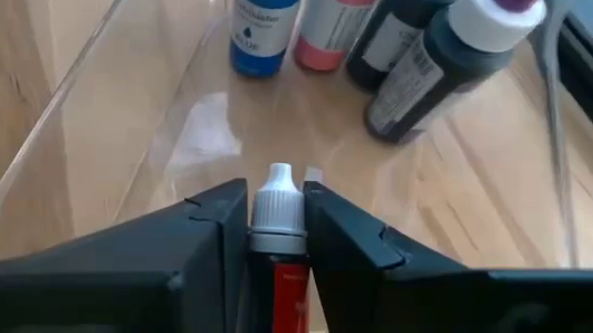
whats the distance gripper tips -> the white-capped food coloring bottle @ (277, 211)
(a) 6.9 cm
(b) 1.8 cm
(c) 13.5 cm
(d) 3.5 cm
(b) 1.8 cm
